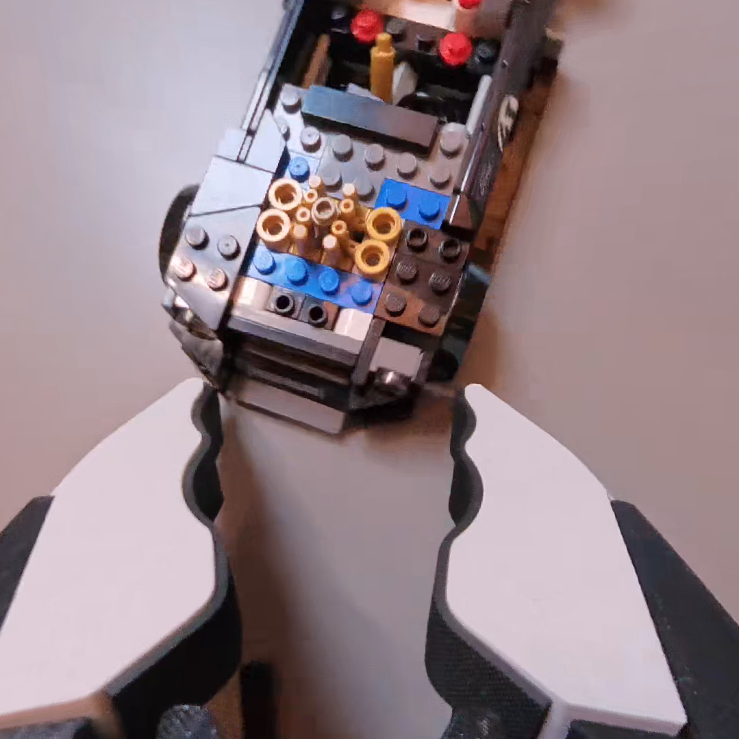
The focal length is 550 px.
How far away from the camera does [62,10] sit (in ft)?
0.579

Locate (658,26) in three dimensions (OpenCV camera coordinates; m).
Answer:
(0.078, -0.092, 0.170)

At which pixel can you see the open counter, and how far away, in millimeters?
(4,126), 169 millimeters

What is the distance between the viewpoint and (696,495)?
141 mm

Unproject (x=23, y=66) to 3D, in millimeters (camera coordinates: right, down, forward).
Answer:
(-106, -89, 173)

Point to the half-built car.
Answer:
(345, 168)

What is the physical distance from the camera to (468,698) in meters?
0.068

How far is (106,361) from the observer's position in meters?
0.152

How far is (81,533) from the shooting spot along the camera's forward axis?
77 mm

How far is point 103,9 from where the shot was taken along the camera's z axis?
0.176m

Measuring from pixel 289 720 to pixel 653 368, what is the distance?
0.130 metres

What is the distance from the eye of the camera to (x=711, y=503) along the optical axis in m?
0.141

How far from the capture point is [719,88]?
0.542 ft
